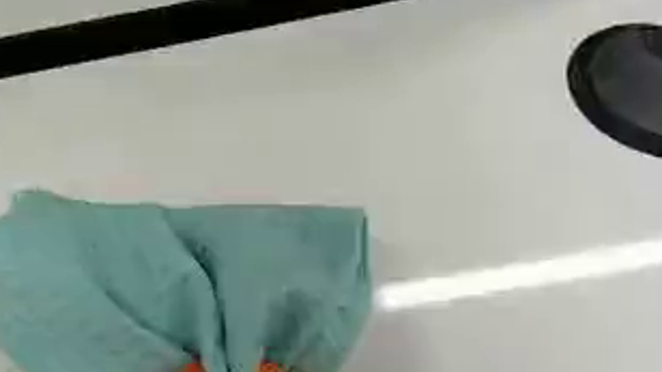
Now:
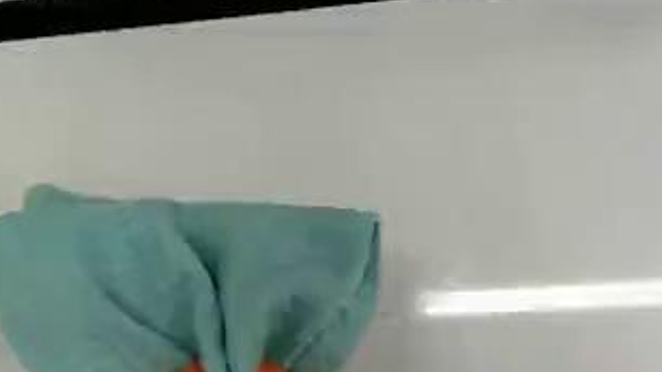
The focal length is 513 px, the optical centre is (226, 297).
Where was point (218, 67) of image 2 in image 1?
[7, 128]
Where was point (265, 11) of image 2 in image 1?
[62, 64]
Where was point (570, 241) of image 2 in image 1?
hidden
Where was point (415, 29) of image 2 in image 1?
[203, 70]
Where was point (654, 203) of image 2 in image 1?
[425, 224]
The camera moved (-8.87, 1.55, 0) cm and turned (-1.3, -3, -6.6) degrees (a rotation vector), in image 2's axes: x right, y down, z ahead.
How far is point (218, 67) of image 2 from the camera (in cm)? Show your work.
Match in image 1: (7, 128)
Lens distortion: small
Without the rotation = (7, 128) rotated by (1.3, 3, 6.6) degrees = (57, 96)
Shift in x = 57 - 218 = -161 px
Pixels from centre = 57 - 226 = -169 px
Depth = (focal length × move right - pixels from centre × move ahead) / shift = (513 × (-8.87) - (-169) × 0) / (-161) = (-4550.31 - 0) / (-161) = -4550.31 / (-161) = 28.3 cm
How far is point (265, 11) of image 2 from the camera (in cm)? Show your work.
Match in image 1: (62, 64)
Lens distortion: small
Without the rotation = (62, 64) rotated by (1.3, 3, 6.6) degrees = (118, 37)
Shift in x = 118 - 265 = -147 px
Pixels from centre = 118 - 226 = -108 px
Depth = (focal length × move right - pixels from centre × move ahead) / shift = (513 × (-8.87) - (-108) × 0) / (-147) = (-4550.31 - 0) / (-147) = -4550.31 / (-147) = 31.0 cm
